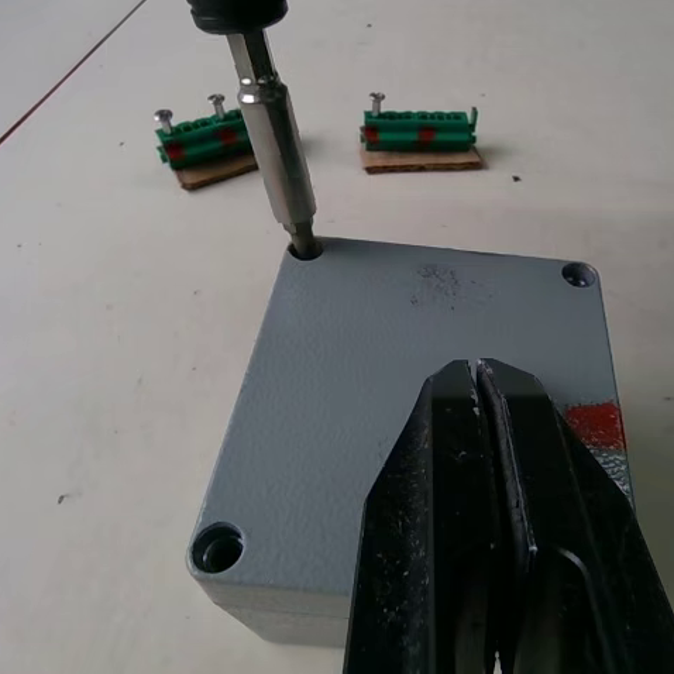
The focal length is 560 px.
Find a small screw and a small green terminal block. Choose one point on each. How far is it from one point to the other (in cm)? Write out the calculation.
Small screw: pixel (162, 116), depth ≈ 20.3 cm
Small green terminal block: pixel (210, 138), depth ≈ 21.6 cm
Difference in the image plane ≈ 1.4 cm
Depth difference = 21.6 - 20.3 = 1.3 cm
Total distance = √(difference in the image plane² + depth difference²) = √(1.4² + 1.3²) = 1.9 cm
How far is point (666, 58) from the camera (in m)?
0.304
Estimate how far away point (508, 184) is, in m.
0.231
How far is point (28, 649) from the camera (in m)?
0.123
